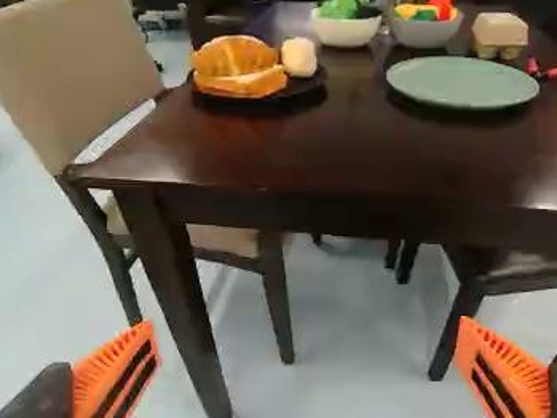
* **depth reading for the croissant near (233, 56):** 63 cm.
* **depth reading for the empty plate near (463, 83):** 68 cm.
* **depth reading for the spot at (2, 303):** 126 cm.
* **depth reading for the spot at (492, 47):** 80 cm.
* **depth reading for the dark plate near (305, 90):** 66 cm.
